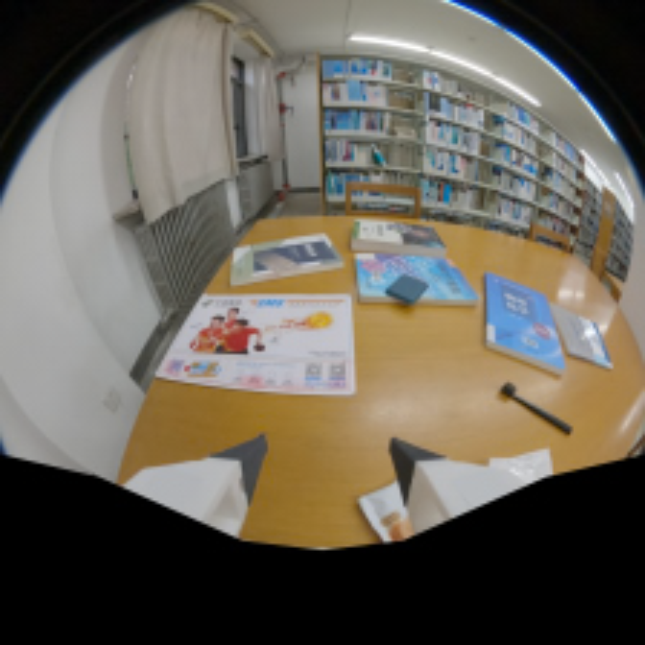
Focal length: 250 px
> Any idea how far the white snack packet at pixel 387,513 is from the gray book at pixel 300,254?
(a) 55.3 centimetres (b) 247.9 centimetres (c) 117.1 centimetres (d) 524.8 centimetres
a
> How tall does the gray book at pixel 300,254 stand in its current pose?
1.7 centimetres
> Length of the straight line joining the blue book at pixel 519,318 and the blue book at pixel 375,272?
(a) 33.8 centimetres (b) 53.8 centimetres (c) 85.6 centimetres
a
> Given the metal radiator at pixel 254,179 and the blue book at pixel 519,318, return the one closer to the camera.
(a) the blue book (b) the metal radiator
a
